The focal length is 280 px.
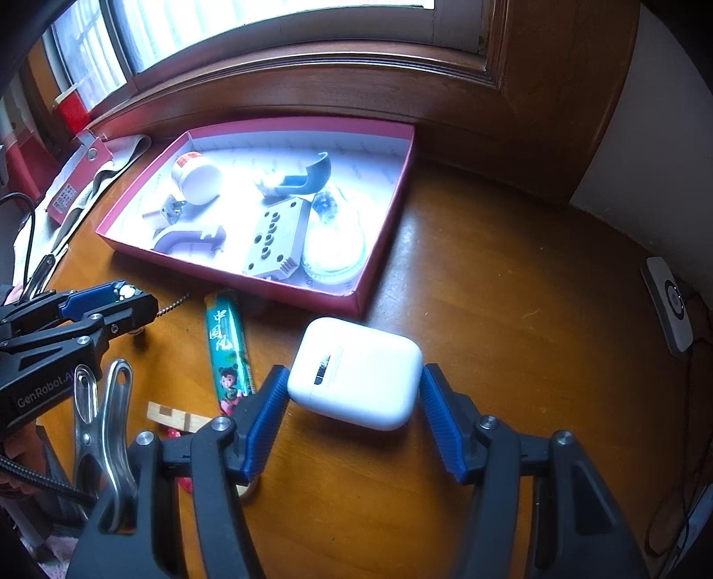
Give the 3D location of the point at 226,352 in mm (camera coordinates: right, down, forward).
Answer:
(-72, 29, 137)

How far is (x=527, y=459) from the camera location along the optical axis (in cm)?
5.9

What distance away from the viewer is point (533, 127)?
5.64 inches

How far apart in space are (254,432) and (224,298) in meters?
0.104

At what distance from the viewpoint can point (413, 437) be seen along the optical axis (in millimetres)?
122

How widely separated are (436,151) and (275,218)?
0.148 meters

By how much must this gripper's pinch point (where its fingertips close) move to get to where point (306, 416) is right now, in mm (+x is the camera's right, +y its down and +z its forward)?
(-27, 23, 1)

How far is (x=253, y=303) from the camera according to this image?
16.2cm

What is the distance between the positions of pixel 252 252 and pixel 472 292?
14.1 centimetres

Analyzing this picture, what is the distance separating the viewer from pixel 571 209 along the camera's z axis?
18.8cm

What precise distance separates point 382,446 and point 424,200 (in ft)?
0.554

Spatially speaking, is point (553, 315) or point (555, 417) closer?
point (555, 417)

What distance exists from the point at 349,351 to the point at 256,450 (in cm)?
5.5

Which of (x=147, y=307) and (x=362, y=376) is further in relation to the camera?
(x=147, y=307)

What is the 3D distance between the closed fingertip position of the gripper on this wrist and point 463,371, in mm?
56

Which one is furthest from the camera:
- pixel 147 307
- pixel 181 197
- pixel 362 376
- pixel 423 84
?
pixel 181 197

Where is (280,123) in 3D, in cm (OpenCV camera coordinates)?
(-7.6, -17.5, 22.5)

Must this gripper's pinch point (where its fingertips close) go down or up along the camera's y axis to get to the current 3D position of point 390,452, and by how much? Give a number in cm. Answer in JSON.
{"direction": "down", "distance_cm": 3.9}

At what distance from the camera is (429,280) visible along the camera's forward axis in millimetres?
163

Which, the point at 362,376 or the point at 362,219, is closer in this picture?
the point at 362,376

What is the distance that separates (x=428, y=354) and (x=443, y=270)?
0.056m

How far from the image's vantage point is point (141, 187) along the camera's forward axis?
215mm

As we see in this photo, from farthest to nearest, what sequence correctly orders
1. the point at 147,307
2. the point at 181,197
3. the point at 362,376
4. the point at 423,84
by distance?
1. the point at 181,197
2. the point at 423,84
3. the point at 147,307
4. the point at 362,376

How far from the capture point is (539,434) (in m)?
0.114

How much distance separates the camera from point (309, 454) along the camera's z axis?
4.76 inches

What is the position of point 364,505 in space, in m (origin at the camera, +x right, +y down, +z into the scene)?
(0.003, 0.102, 0.107)

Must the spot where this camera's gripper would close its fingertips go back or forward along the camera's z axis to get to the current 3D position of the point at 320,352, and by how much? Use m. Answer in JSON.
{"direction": "back", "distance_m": 0.019}
